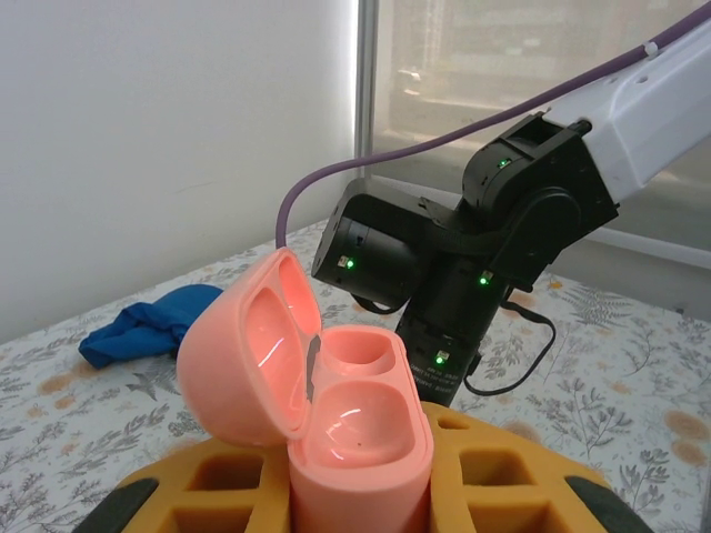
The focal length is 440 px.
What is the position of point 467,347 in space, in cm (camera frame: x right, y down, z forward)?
(7.6, 5.2, 28.5)

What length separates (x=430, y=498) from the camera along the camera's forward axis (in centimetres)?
6.2

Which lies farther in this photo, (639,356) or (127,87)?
(127,87)

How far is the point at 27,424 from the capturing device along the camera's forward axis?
436 millimetres

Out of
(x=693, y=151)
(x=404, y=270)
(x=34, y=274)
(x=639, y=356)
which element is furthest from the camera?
(x=693, y=151)

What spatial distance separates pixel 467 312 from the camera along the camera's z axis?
0.909ft

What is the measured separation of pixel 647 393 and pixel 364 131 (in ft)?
2.34

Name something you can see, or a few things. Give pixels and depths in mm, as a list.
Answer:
- case (346, 412): 70 mm

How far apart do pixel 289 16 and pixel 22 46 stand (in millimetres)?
421

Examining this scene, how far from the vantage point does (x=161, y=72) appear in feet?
2.08

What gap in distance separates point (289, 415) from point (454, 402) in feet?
1.47

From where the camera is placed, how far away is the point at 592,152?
23.2 cm

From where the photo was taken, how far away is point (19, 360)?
0.52 metres

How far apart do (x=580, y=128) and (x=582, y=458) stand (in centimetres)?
32.7

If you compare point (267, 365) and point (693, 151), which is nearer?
point (267, 365)

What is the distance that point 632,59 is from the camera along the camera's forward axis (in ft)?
0.79

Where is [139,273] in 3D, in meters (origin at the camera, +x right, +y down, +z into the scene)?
(-0.341, 0.011, 0.702)

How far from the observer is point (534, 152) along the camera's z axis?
0.24 meters
